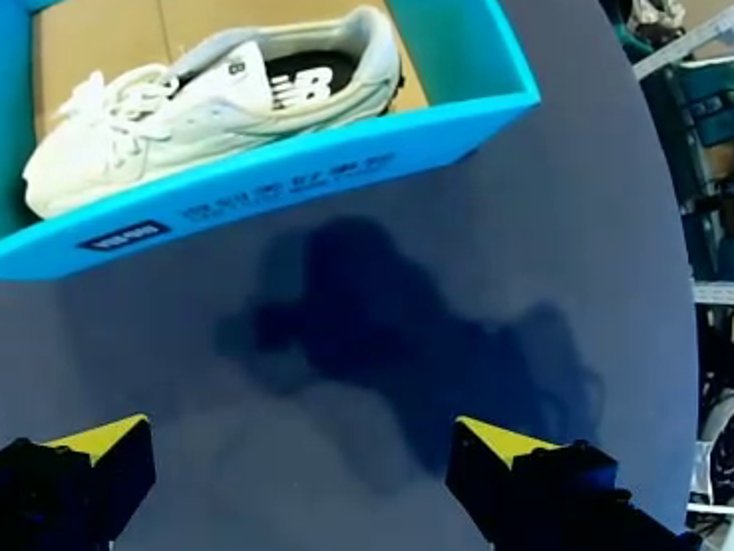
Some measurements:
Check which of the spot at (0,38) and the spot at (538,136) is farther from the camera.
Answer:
spot at (538,136)
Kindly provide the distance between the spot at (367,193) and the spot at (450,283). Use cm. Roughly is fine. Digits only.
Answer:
10
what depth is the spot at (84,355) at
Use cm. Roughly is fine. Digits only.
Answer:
29
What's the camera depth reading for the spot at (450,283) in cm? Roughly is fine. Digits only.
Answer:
35
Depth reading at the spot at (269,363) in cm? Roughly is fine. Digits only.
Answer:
32
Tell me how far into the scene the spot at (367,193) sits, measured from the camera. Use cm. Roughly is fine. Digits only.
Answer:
34
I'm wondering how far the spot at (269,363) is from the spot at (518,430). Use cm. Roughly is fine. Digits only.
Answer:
24
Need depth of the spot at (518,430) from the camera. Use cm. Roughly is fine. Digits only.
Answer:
37
